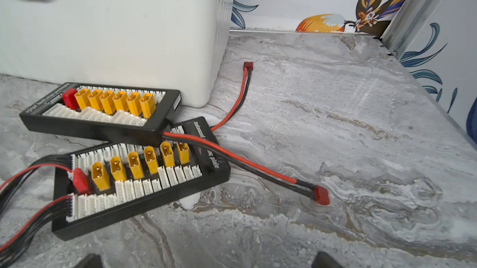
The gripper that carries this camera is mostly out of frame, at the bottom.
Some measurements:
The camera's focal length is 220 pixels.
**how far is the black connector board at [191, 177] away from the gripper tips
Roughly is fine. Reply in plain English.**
The black connector board at [191, 177] is located 0.09 m from the end effector's fingertips.

